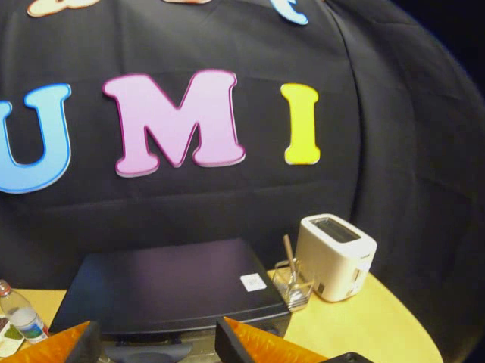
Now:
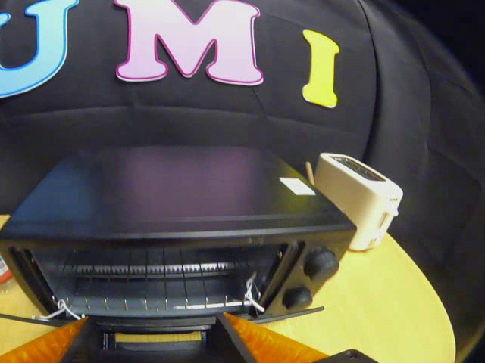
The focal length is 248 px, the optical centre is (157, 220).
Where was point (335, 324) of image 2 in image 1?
out of view
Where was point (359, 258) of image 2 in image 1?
[338, 307]
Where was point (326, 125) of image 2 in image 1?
[311, 180]
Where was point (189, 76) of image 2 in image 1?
[178, 166]
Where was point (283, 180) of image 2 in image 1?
[242, 278]
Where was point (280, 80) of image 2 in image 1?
[261, 146]
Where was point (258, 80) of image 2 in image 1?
[241, 157]
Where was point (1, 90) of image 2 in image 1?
[19, 186]
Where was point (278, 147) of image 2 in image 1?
[265, 216]
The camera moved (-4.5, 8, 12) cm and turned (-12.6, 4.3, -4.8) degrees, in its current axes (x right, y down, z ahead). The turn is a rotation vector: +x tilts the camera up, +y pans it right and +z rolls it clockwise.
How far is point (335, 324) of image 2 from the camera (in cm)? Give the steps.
Same point in image 1: out of view, so can't triangulate
Estimated depth ≈ 28.0 cm
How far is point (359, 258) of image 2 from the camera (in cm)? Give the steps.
Same point in image 1: (338, 307)
Lens distortion: too large to triangulate
Estimated depth ≈ 39.9 cm
